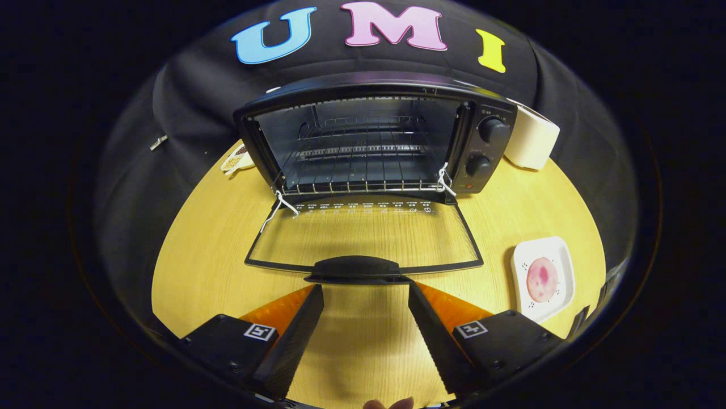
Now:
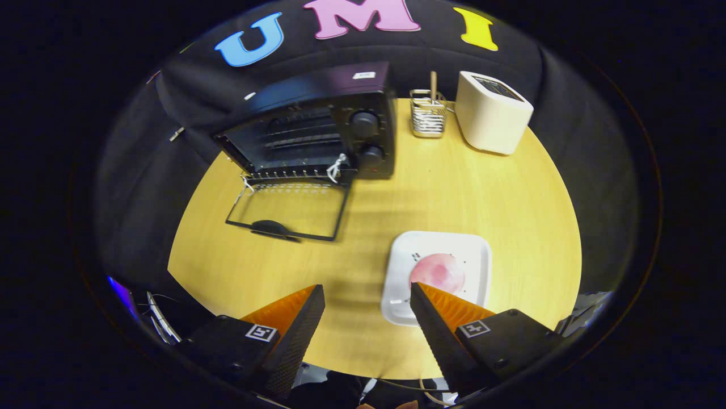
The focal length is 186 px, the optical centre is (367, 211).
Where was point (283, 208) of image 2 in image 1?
[346, 236]
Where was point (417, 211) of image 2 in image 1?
[508, 226]
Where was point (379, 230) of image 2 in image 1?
[487, 250]
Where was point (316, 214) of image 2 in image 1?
[407, 242]
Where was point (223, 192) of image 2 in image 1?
[223, 217]
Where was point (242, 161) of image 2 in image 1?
[270, 168]
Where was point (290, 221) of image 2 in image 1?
[369, 255]
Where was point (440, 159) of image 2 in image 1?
[500, 177]
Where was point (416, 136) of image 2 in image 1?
hidden
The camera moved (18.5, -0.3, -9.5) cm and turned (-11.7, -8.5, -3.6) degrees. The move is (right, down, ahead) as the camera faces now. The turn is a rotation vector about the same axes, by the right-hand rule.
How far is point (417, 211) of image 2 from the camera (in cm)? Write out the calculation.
In image 1: (508, 226)
Lens distortion: too large to triangulate
Estimated depth: about 30.6 cm
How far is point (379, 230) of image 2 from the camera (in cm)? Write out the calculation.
In image 1: (487, 250)
Lens distortion: too large to triangulate
Estimated depth: about 30.3 cm
